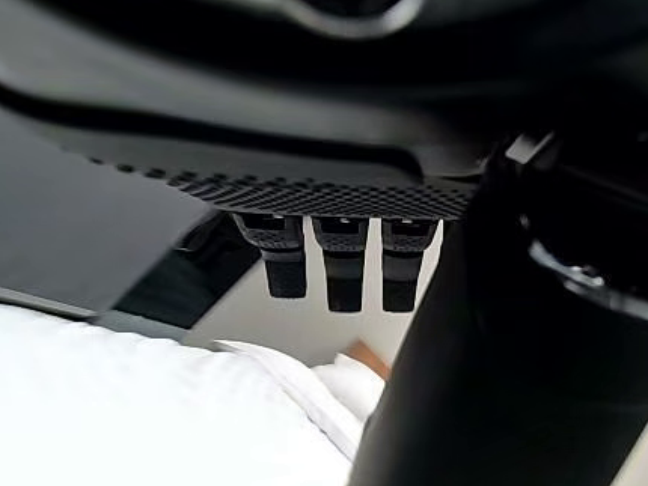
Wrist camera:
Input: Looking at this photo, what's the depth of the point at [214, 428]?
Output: It's roughly 628 mm from the lens.
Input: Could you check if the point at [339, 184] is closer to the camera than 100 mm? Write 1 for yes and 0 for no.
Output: 1
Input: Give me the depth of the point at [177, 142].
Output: I'd estimate 71 mm.
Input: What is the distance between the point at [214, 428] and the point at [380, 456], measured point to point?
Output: Around 597 mm.
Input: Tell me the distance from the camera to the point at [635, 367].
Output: Roughly 53 mm from the viewpoint.
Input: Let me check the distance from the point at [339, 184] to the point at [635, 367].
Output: Best guess: 54 mm.
